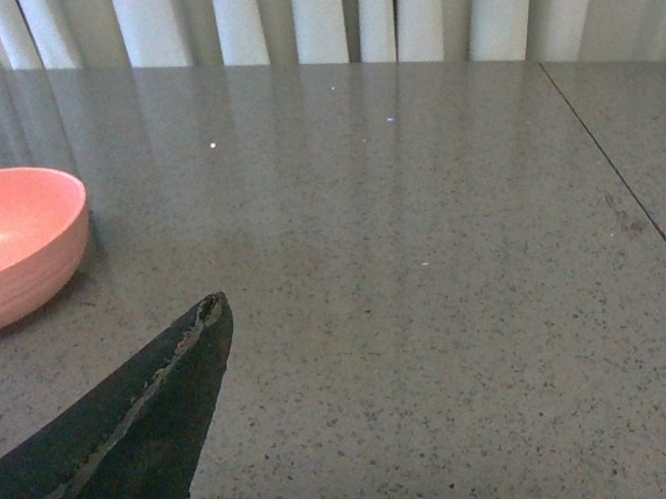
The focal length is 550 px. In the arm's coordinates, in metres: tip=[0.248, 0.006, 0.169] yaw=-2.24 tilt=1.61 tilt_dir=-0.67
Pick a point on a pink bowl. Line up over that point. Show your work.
Pink bowl: at (22, 216)
Where the gripper would land: below the image
Error right in the image ≈ -0.269 m
Error up in the image ≈ 0.239 m
Image right, in the arm's axes = (cos(yaw), sin(yaw)) = (cos(-2.24), sin(-2.24)) = (-0.620, -0.784)
Image up, in the arm's axes = (-sin(yaw), cos(yaw)) = (0.784, -0.620)
Move = error right × image right + error up × image up = -0.269 × (-0.620, -0.784) + 0.239 × (0.784, -0.620) = (0.354, 0.063) m
New position = tip + move = (0.248, 0.006) + (0.354, 0.063) = (0.602, 0.069) m
Distance to move = √(0.354² + 0.063²) = 0.360 m
Lined up to begin with (within 0.02 m)? 0.360 ≥ 0.02, so no
